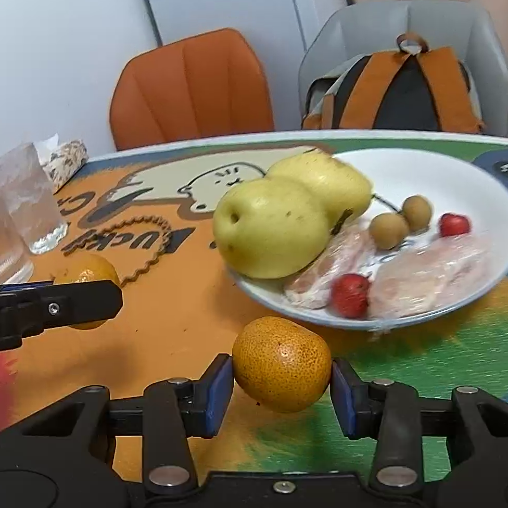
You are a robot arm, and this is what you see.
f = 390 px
### Compared with the orange located at <279, 360>, does the plastic-wrapped packet located at <435, 276> have more room between it and the photo's bottom edge?
yes

### If my eyes are on the plastic-wrapped packet located at <435, 276> and I'm where the camera is, should I glance right or left to spot the small red fruit located at <349, 290>?
left

